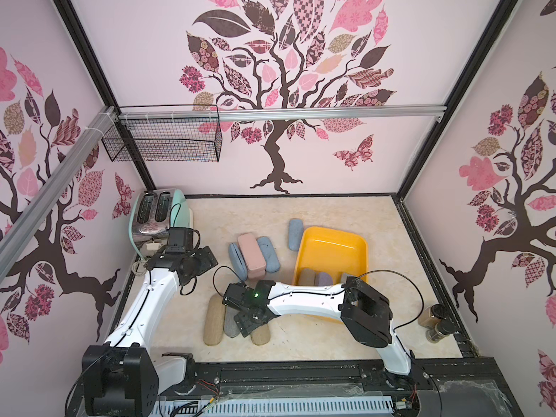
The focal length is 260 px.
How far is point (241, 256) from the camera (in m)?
0.96
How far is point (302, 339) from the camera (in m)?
0.83
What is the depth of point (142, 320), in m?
0.46
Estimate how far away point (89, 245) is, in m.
0.75
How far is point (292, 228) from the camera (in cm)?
108.4
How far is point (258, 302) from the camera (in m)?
0.60
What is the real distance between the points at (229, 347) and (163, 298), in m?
0.40
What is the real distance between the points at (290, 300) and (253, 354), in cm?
35.1
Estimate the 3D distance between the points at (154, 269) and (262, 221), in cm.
63.6
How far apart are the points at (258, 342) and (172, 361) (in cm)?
27.4
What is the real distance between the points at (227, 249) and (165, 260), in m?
0.45
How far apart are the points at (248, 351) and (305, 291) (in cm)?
38.7
